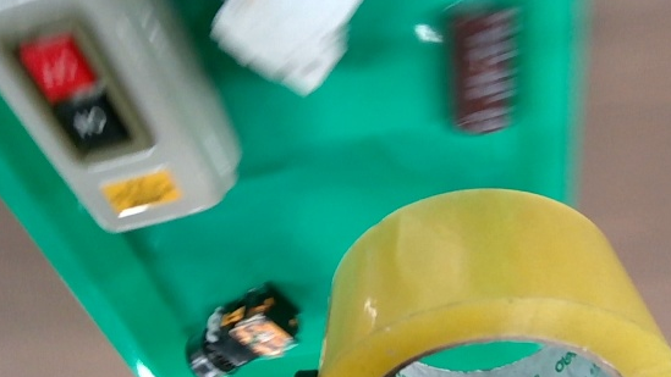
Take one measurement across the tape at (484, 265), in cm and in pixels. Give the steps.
Real size ≈ 9.1 cm
Edges: (327, 330), (666, 343)
Apparent size = √((666 - 327)² + (343 - 330)²) = 339 px
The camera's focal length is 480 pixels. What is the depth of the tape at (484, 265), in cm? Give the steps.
Distance from the camera = focal length · real size / apparent size = 480 · 9.1 / 339 = 12.9 cm
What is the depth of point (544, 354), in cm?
19.0
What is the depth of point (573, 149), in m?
0.24
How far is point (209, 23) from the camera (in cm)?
20.3
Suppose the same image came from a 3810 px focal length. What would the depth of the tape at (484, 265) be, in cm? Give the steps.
Distance from the camera = focal length · real size / apparent size = 3810 · 9.1 / 339 = 102.3 cm
